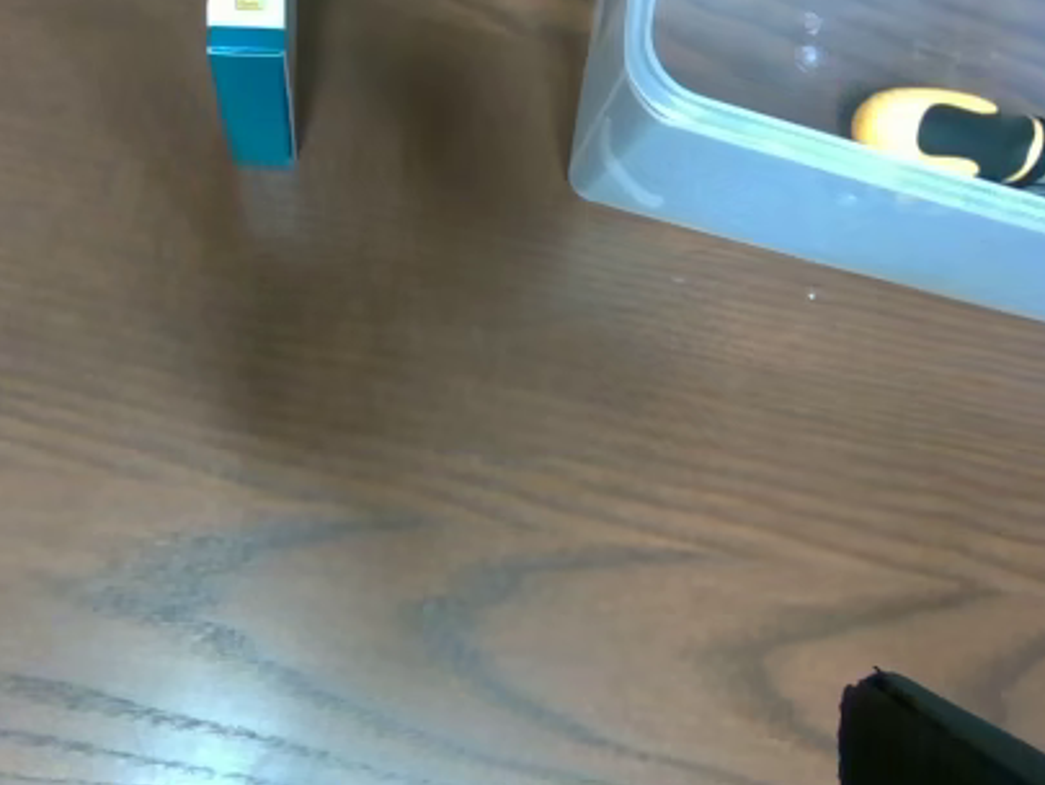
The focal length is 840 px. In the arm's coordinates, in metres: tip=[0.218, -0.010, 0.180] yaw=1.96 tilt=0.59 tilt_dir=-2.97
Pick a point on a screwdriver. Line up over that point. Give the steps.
Screwdriver: at (948, 130)
Where the gripper would land: (347, 581)
Gap right in the picture ≈ 0.206 m
Gap up in the picture ≈ 0.157 m
Picture right, in the arm's axes = (cos(yaw), sin(yaw)) = (cos(1.96), sin(1.96)) = (-0.379, 0.925)
Picture up, in the arm's axes = (-sin(yaw), cos(yaw)) = (-0.925, -0.379)
Move = gap right × picture right + gap up × picture up = 0.206 × (-0.379, 0.925) + 0.157 × (-0.925, -0.379) = (-0.223, 0.131) m
New position = tip + move = (0.218, -0.010) + (-0.223, 0.131) = (-0.005, 0.121) m
Distance to move = √((-0.223)² + 0.131²) = 0.259 m
Already lined up (within 0.02 m)? 0.259 ≥ 0.02, so no
